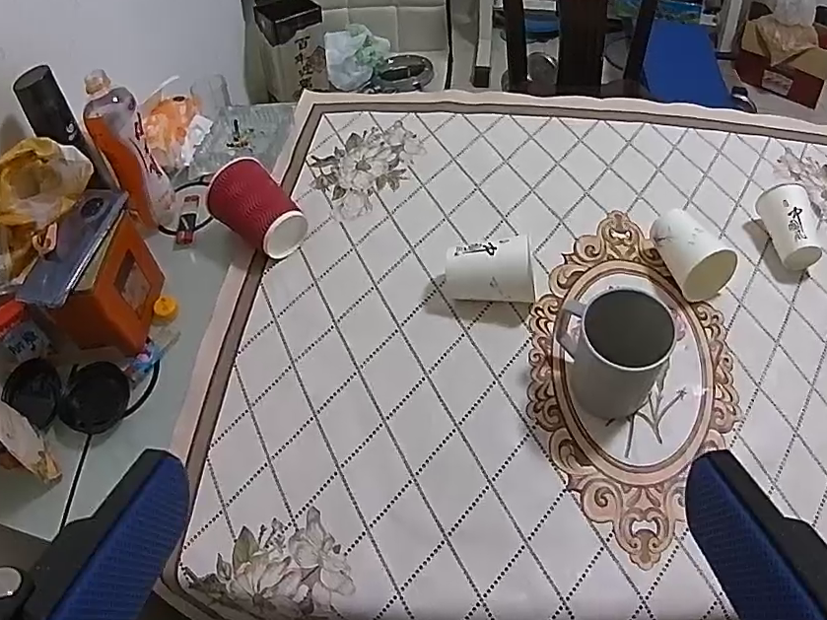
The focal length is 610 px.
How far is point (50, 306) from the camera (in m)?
0.50
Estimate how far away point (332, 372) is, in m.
0.59
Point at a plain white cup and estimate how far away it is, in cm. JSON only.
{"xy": [700, 259], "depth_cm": 56.7}
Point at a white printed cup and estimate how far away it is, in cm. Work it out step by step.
Location: (480, 272)
Edges: (444, 277), (534, 269)
Apparent size = √((534 - 444)² + (277 - 269)²) = 90 px
Physical size ≈ 8.9 cm
Depth = focal length × physical size / apparent size = 610 × 8.9 / 90 = 60.3 cm
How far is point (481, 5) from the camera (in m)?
2.35
